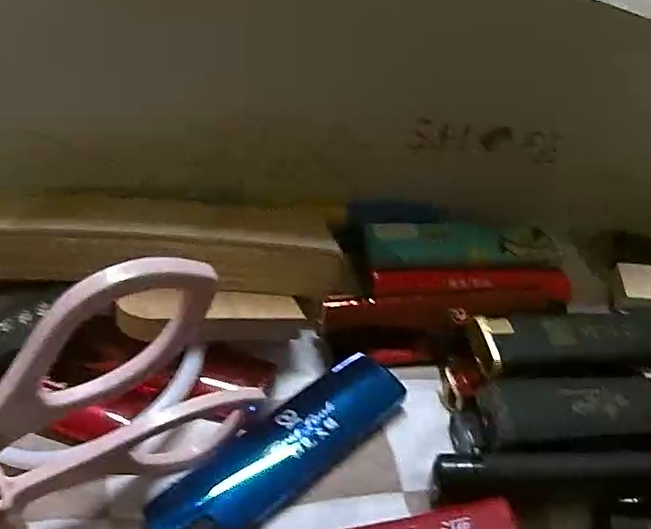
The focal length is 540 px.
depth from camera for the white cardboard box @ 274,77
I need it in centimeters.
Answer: 16.1 cm
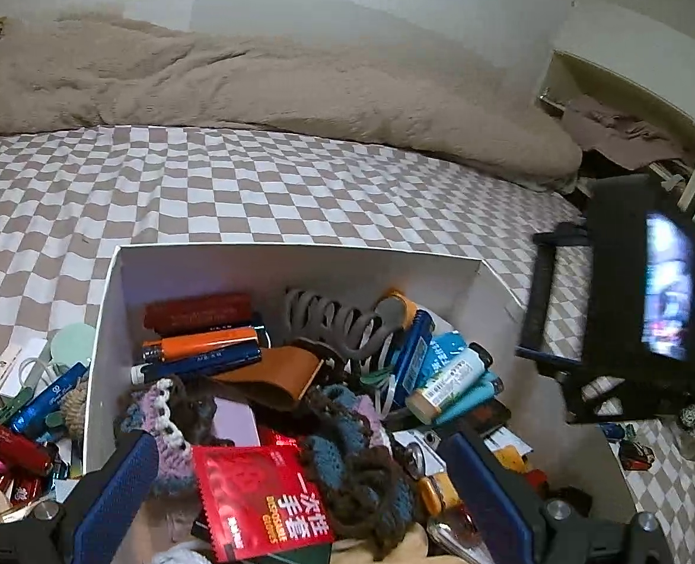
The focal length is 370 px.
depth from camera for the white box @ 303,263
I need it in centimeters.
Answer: 25.9 cm
